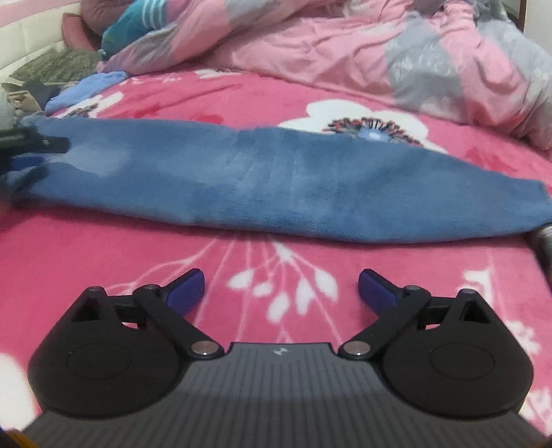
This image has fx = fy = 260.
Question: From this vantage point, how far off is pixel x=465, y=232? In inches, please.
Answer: 7.1in.

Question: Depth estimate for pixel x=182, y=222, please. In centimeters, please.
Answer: 18.1cm.

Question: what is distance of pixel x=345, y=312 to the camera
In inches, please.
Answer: 5.5in.

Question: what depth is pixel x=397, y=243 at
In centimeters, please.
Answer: 18.0cm.

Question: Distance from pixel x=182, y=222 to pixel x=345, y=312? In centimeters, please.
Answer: 12.8cm.

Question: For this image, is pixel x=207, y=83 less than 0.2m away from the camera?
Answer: No.

